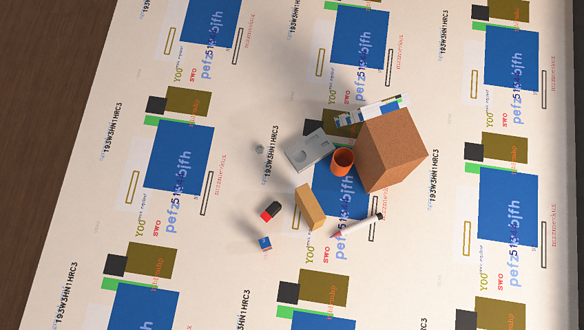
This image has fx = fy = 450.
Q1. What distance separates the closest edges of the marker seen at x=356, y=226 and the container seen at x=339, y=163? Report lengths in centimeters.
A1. about 11cm

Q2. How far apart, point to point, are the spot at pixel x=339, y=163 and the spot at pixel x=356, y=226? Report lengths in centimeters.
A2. about 15cm

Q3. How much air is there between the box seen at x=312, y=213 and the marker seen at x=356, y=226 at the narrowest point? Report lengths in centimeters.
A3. about 3cm

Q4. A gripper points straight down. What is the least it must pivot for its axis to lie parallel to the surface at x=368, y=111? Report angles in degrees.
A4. about 72 degrees

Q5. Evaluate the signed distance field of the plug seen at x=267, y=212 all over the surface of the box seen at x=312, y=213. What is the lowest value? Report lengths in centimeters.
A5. about 3cm

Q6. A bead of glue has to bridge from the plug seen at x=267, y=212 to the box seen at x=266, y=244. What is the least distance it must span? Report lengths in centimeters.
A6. about 4cm

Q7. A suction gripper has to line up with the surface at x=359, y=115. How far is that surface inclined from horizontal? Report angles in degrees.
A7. about 89 degrees

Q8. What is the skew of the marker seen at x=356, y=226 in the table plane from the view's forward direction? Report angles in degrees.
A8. about 65 degrees

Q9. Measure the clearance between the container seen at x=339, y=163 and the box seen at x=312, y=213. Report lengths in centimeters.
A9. about 8cm

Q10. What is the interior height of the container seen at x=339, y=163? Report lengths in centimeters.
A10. about 7cm

